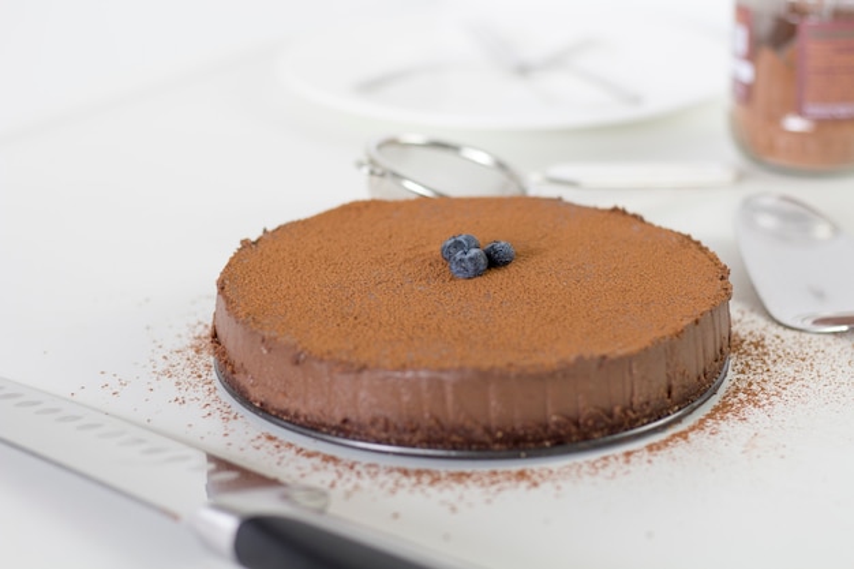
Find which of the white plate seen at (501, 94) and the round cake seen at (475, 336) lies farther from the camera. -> For the white plate seen at (501, 94) versus the round cake seen at (475, 336), the deeper object is the white plate.
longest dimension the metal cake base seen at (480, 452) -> The longest visible dimension of the metal cake base seen at (480, 452) is 0.189 m.
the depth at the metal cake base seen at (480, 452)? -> The distance between the lens and the metal cake base seen at (480, 452) is 0.738 m.
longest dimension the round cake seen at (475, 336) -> Physically, the round cake seen at (475, 336) is about 0.205 m in length.
